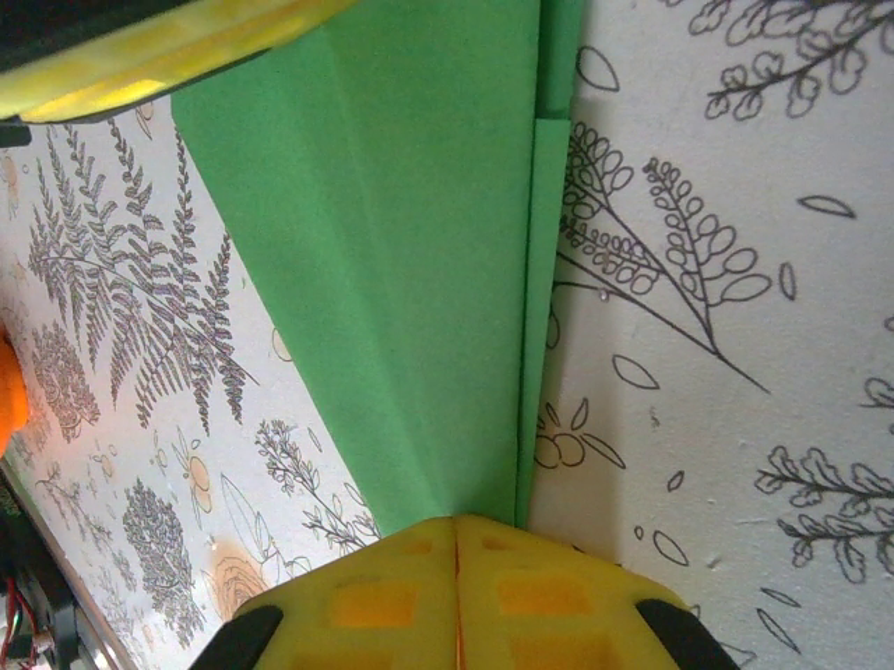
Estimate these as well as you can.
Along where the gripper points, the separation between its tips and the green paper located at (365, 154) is 17 mm.
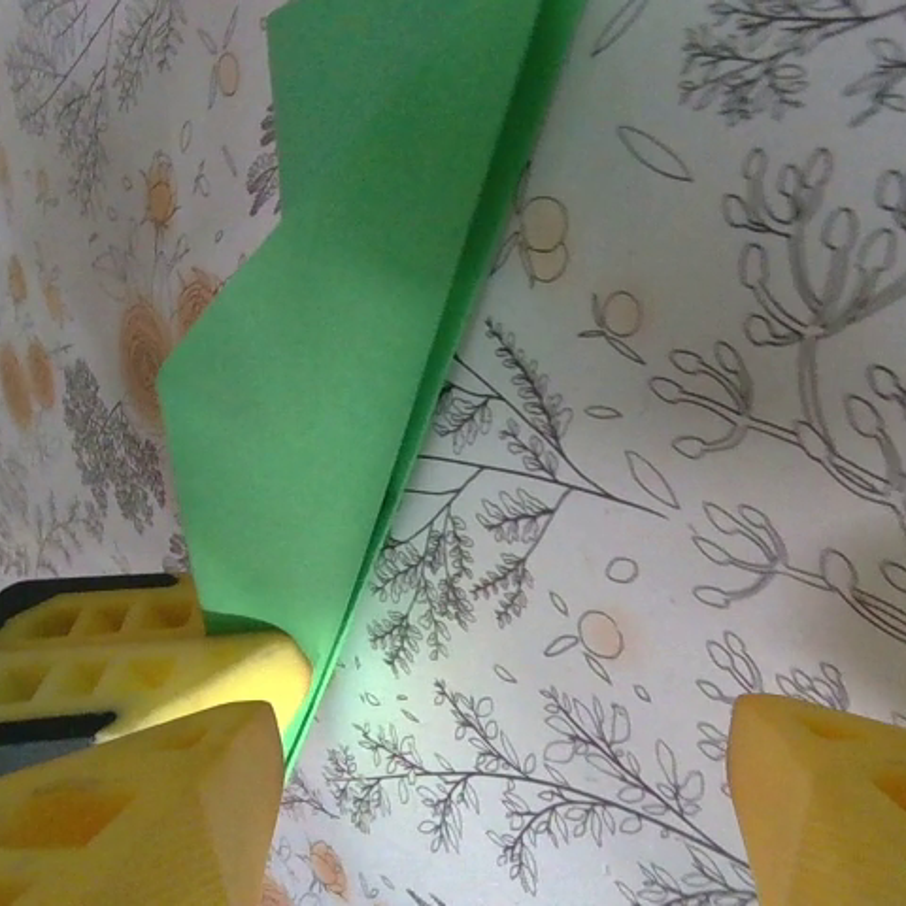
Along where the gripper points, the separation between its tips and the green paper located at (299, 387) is 58 mm.
